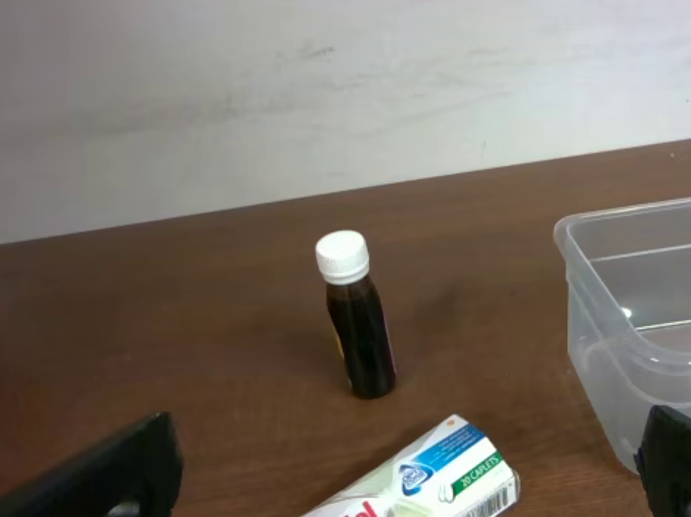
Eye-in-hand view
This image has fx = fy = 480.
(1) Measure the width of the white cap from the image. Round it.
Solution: around 3 centimeters
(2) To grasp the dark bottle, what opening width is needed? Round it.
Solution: around 3 centimeters
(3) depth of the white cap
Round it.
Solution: around 27 centimeters
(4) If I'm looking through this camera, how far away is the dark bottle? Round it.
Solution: around 29 centimeters
